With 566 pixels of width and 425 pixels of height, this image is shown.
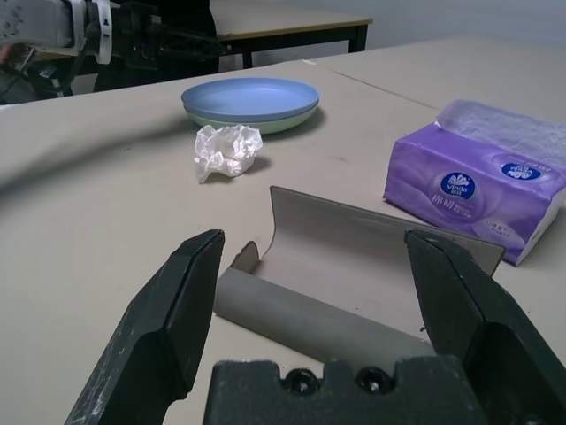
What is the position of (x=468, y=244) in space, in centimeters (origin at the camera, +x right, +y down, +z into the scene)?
(11.2, 1.8, 20.5)

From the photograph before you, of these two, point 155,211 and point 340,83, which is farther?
point 340,83

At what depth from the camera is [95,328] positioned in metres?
0.219

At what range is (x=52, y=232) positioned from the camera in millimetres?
298

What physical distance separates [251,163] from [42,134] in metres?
0.309

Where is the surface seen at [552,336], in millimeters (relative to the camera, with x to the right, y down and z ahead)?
(167, 75, 212)

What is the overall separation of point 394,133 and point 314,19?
1119mm

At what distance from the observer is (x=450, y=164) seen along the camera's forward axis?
0.874 ft

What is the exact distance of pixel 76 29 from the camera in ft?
1.109

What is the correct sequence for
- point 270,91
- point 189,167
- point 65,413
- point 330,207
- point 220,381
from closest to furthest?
point 220,381 < point 65,413 < point 330,207 < point 189,167 < point 270,91

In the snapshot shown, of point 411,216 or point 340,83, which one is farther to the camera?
point 340,83

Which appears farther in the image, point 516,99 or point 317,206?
point 516,99

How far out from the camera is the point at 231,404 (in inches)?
2.22

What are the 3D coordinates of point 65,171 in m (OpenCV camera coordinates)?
(-0.239, -0.047, 0.386)

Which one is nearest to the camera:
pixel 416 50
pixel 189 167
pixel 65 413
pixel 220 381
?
pixel 220 381

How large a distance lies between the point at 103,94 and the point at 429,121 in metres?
0.544

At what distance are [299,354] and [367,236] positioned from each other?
0.296ft

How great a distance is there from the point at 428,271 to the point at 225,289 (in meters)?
0.135

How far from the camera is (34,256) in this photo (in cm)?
27.2

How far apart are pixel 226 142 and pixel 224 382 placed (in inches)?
13.13

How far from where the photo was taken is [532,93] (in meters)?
0.607

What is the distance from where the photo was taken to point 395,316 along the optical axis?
8.87 inches

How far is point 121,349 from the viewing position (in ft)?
0.235
